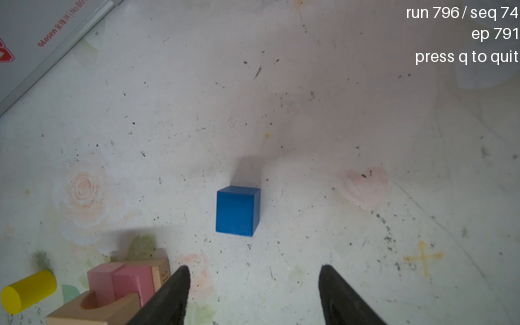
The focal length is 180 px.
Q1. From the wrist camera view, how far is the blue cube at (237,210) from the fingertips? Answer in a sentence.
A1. Measured at the fingertips, my distance to the blue cube at (237,210) is 4.9 centimetres.

